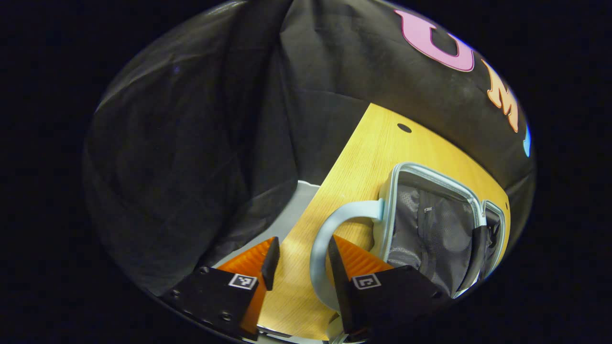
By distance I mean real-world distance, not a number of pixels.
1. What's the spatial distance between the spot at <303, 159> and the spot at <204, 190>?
55.8 cm
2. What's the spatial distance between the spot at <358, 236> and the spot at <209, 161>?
41.2 cm
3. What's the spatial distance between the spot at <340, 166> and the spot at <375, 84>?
45.1 cm
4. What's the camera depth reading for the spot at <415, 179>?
18.9 cm
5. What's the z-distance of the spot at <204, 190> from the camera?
38.9 cm
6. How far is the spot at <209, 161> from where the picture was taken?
36.8 cm
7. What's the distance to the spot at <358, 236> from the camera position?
17.6 cm
